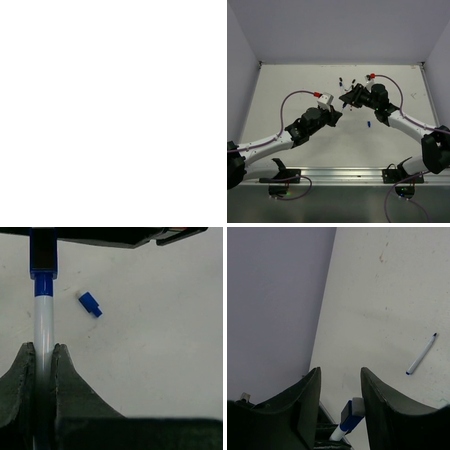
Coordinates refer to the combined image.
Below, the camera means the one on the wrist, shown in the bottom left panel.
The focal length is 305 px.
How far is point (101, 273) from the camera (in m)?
0.41
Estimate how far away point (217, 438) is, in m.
0.03
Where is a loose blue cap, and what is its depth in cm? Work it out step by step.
Position in the image: (89, 304)
Endpoints: (82, 295), (100, 316)
Span in the image = sqrt((100 - 82)^2 + (316 - 295)^2) = 28 px
Physical span ≈ 3.4 cm
Depth = focal length * physical span / span in the image = 305 * 3.4 / 28 = 37.0 cm
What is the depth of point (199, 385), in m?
0.40
